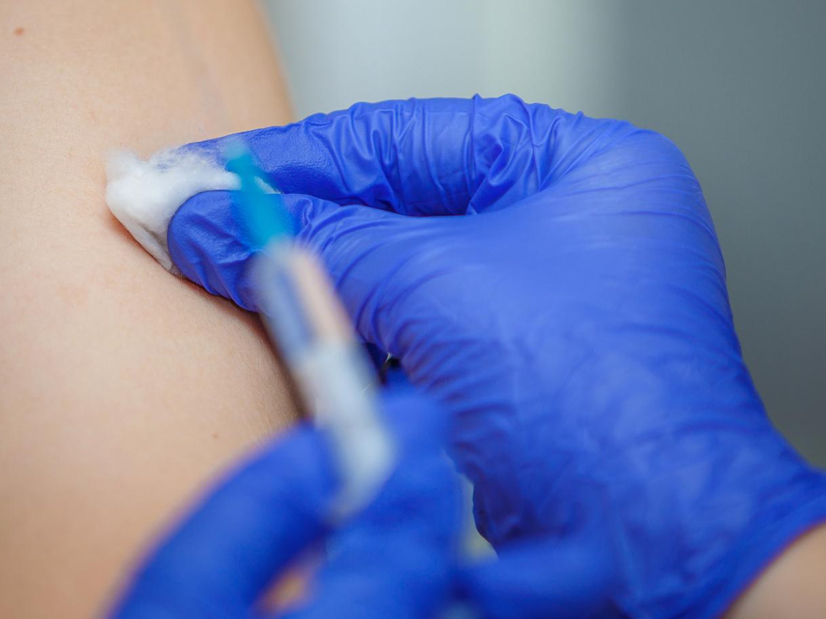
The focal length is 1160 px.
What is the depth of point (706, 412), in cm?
24.0
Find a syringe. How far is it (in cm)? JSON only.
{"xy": [314, 341], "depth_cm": 19.6}
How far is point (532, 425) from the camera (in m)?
0.243
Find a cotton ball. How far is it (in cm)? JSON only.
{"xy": [159, 191], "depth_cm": 27.0}
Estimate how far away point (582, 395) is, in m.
0.242
